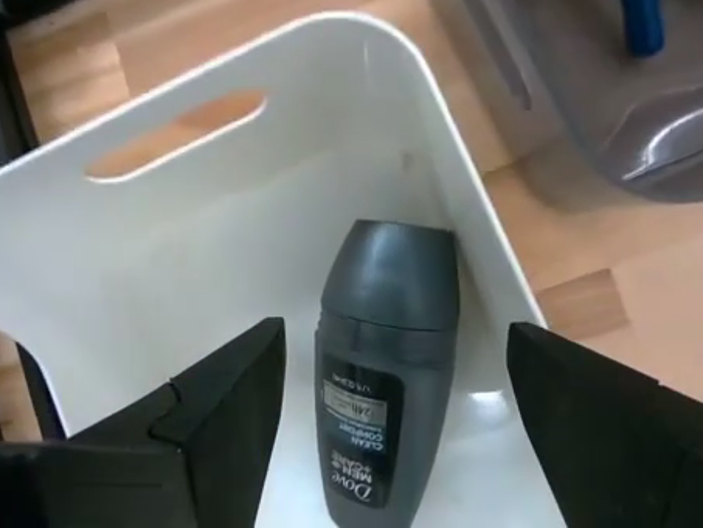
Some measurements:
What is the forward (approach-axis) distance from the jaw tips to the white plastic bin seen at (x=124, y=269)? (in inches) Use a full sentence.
Looking down the gripper's axis, the fingertips are behind the white plastic bin seen at (x=124, y=269) by 3.4 inches.
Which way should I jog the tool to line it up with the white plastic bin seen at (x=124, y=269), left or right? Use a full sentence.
Relative to the gripper, the white plastic bin seen at (x=124, y=269) is on the left.
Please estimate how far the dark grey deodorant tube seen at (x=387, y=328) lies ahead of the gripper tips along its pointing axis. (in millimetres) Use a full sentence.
The gripper's remaining advance to be level with the dark grey deodorant tube seen at (x=387, y=328) is 30 millimetres.
